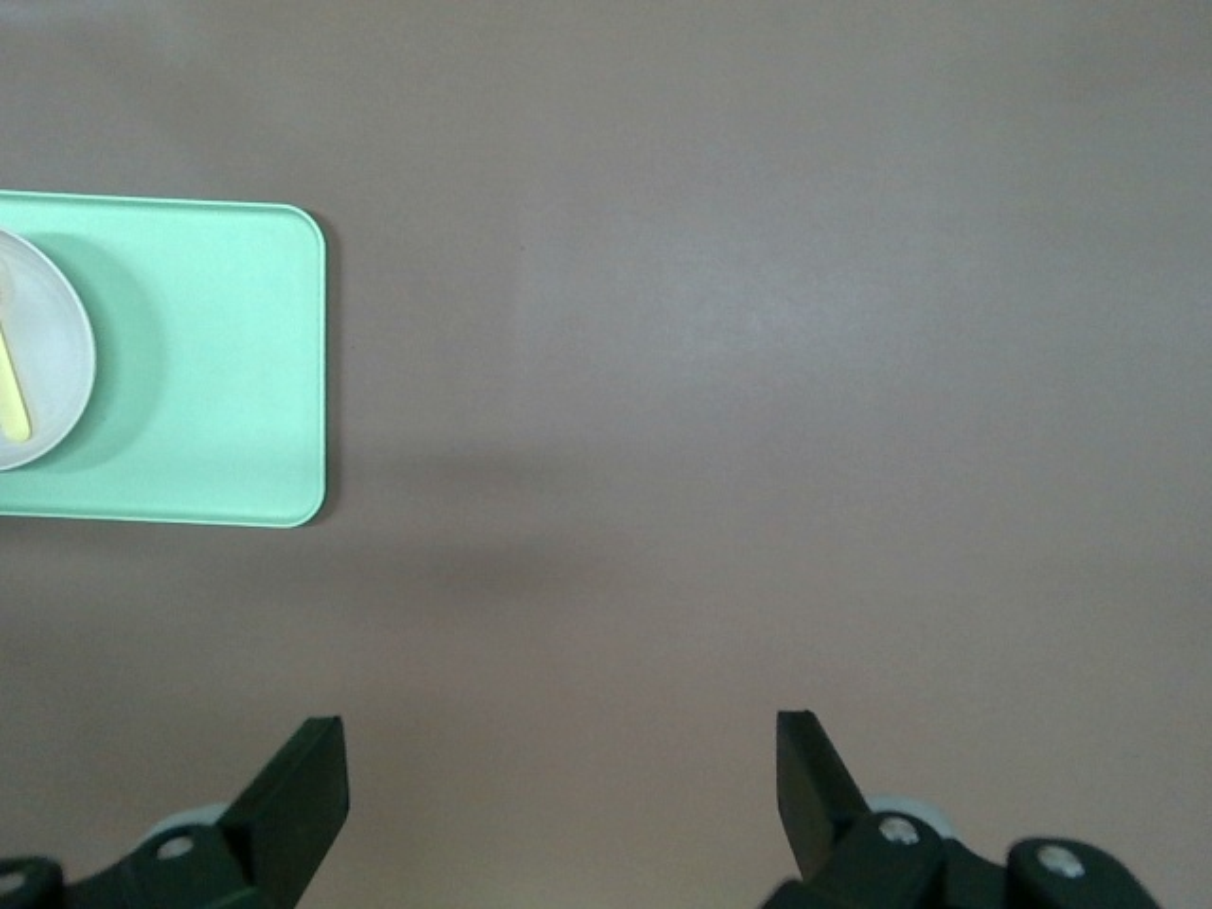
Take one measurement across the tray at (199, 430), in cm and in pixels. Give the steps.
True size ≈ 26.6 cm
Edge pixels: (162, 199), (162, 519)
Size in the image = 519 − 199 = 320 px
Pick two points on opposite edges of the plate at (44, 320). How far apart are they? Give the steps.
True size ≈ 15.9 cm
Edge pixels: (48, 258), (48, 451)
Size in the image = 451 − 258 = 193 px
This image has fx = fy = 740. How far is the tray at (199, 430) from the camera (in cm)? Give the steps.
Distance = focal length × true size / size in the image = 740 × 26.6 / 320 = 61.5 cm
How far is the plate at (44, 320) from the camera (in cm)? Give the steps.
Distance = focal length × true size / size in the image = 740 × 15.9 / 193 = 61.0 cm
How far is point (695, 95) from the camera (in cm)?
58.2
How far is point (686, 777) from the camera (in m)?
0.65
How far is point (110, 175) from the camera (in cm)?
59.1
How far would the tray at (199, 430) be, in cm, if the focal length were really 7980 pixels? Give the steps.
Distance = focal length × true size / size in the image = 7980 × 26.6 / 320 = 663.3 cm
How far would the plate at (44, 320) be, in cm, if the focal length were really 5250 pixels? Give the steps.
Distance = focal length × true size / size in the image = 5250 × 15.9 / 193 = 432.5 cm
